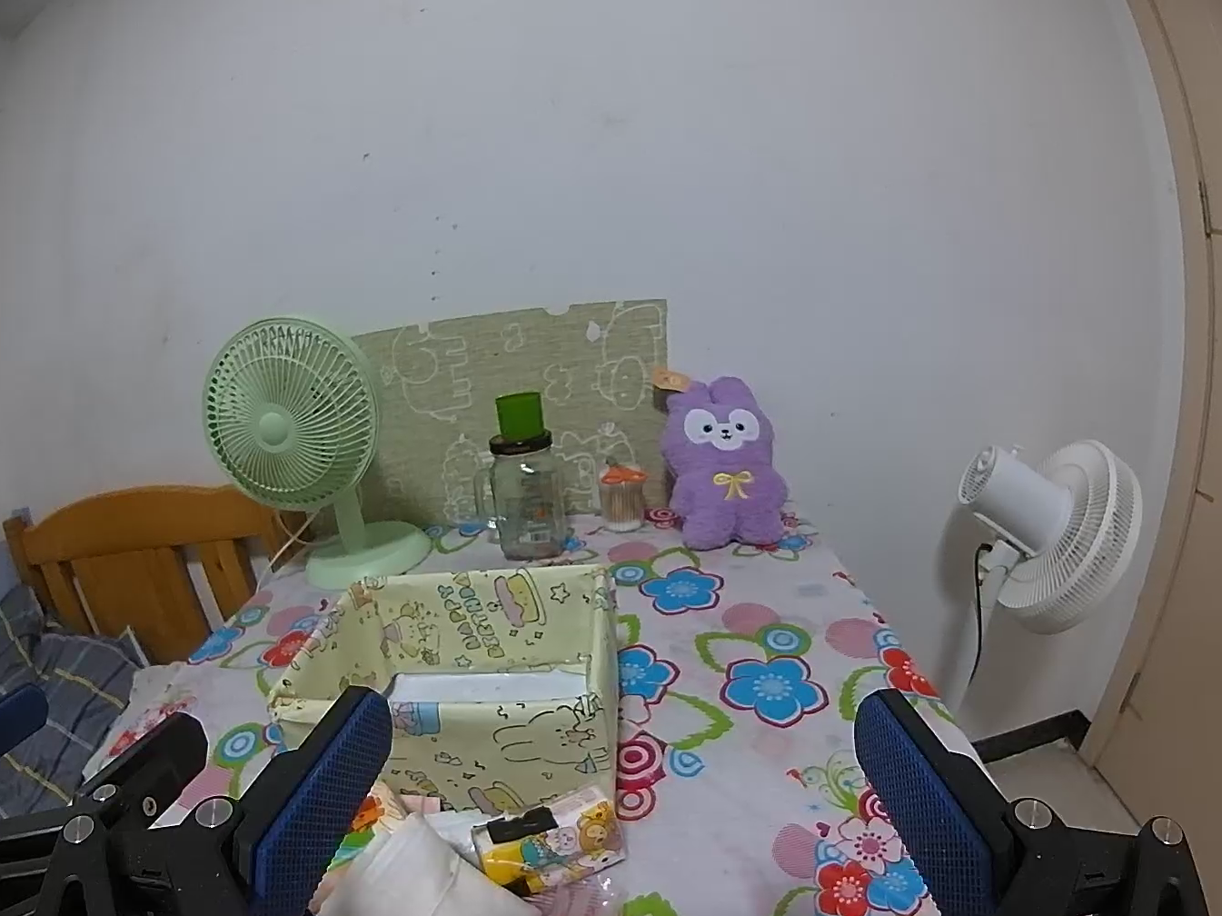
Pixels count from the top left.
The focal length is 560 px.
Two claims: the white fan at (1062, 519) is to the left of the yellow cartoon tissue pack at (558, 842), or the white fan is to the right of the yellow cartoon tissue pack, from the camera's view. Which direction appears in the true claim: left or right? right
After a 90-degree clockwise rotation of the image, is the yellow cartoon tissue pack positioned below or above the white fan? above
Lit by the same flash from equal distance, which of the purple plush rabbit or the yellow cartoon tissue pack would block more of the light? the purple plush rabbit
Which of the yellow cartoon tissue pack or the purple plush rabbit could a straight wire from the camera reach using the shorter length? the yellow cartoon tissue pack
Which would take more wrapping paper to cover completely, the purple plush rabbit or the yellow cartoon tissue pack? the purple plush rabbit
